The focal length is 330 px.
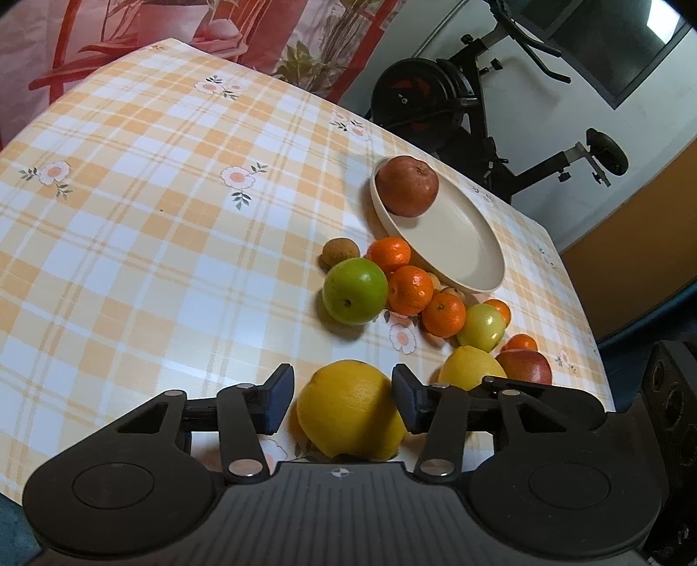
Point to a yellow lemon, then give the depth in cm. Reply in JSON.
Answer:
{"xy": [350, 413], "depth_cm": 14.6}

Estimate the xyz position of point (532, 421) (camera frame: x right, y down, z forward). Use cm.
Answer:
(5.7, 3.7, 7.9)

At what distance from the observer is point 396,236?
292mm

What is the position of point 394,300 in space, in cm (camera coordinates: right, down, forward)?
(4.3, 0.4, 25.5)

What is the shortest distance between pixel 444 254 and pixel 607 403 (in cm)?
44.5

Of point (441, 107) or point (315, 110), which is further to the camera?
point (441, 107)

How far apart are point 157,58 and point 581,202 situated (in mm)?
1583

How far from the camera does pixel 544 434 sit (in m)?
0.064

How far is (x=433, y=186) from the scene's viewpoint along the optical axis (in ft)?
1.016

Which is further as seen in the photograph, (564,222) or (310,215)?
(564,222)

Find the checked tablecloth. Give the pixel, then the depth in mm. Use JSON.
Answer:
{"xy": [130, 217], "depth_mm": 193}

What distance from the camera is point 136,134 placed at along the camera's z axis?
23.0 centimetres

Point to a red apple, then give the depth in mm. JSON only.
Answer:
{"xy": [407, 186], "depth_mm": 300}

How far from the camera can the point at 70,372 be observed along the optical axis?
130 millimetres

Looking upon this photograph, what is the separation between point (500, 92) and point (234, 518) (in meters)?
1.715

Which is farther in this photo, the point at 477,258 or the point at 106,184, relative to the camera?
the point at 477,258

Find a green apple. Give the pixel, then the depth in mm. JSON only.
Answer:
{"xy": [355, 290], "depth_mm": 209}

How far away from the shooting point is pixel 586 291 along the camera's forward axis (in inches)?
31.30

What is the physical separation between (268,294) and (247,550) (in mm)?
190

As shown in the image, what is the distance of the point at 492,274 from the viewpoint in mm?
356

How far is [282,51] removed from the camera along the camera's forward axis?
0.618 metres

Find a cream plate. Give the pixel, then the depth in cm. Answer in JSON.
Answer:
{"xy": [458, 243], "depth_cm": 37.5}
